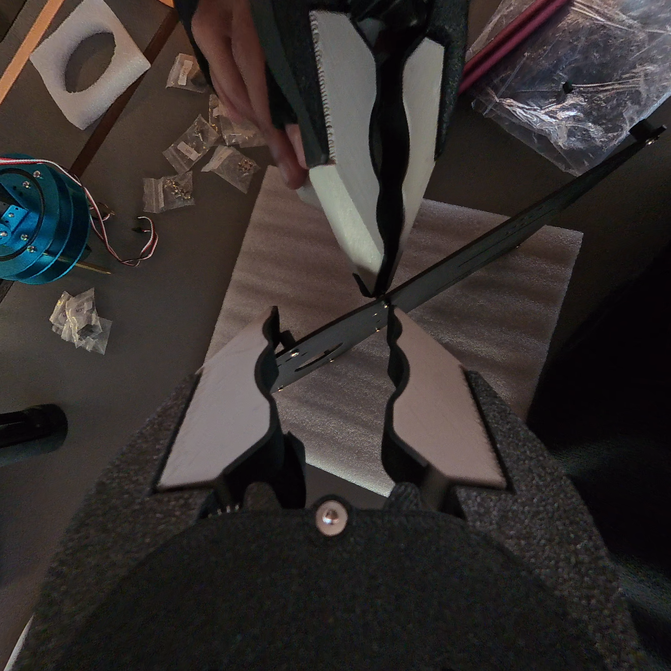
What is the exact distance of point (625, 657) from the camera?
0.040m

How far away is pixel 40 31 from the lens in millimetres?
725

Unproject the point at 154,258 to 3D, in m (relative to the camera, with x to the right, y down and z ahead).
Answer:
(-0.207, -0.088, 0.323)

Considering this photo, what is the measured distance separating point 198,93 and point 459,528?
0.458 metres

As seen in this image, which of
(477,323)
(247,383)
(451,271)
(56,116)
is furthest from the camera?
(56,116)

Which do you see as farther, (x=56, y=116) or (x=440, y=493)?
(x=56, y=116)

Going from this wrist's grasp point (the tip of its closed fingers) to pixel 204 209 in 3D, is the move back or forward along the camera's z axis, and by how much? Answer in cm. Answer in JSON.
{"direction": "forward", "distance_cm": 16.4}

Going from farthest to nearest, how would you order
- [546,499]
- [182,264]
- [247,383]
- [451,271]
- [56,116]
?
1. [56,116]
2. [182,264]
3. [451,271]
4. [247,383]
5. [546,499]

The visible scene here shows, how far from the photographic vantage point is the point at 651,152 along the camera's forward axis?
24.6 centimetres

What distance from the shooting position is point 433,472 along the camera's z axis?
64 millimetres

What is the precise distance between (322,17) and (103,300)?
367 millimetres

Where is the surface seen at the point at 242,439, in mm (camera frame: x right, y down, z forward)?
(-23, 26, 70)

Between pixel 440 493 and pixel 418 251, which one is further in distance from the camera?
pixel 418 251

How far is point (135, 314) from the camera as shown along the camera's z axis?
32.2 cm

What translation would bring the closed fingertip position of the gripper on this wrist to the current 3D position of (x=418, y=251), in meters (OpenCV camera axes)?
(0.080, -0.067, 0.119)

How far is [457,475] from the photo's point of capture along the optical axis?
0.206 feet

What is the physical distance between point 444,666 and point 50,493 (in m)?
0.471

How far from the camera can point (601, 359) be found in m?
0.239

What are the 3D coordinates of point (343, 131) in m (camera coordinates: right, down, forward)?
(0.003, -0.074, 0.103)

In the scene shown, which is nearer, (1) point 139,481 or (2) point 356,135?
(1) point 139,481

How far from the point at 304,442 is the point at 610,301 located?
303mm

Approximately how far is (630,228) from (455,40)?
0.244m

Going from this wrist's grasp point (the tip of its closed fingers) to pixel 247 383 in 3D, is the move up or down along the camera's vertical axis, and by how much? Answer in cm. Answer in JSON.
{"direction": "down", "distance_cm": 2.9}

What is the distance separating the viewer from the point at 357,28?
0.095 metres

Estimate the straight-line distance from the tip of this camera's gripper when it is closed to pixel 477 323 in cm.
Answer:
16.8

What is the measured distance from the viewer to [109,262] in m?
0.333
